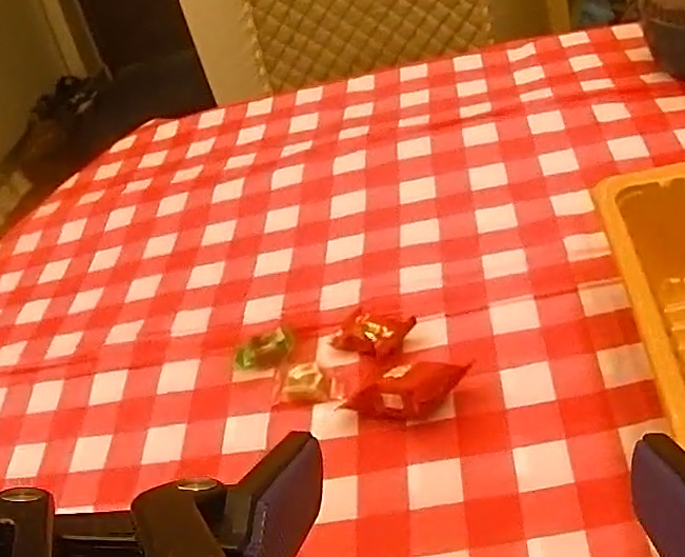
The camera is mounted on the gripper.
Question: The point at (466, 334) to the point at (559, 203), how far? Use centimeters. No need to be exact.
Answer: 14

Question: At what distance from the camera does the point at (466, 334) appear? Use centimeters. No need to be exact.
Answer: 46

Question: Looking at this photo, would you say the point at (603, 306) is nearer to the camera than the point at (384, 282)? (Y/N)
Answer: Y.

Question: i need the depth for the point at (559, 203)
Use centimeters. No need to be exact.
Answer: 54

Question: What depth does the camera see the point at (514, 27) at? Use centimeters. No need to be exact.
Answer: 148

